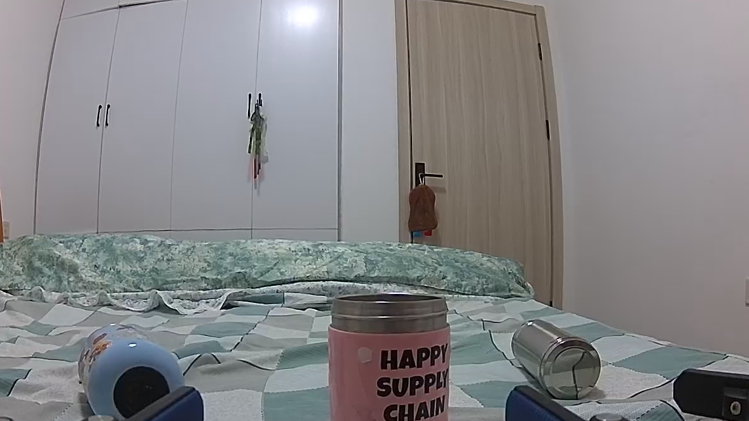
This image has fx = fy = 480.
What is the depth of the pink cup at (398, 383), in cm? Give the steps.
True size: about 7.7 cm
Edge pixels: (329, 383), (448, 383)
Size in the image = 448 - 329 = 119 px
Distance from the camera = focal length * true size / size in the image = 480 * 7.7 / 119 = 31.1 cm
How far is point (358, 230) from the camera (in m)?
2.378
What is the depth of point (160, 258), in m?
1.260
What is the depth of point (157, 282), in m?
1.147
